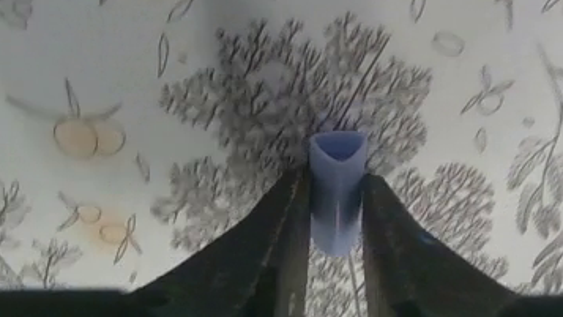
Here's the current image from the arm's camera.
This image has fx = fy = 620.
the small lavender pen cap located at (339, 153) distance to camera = 13.9 cm
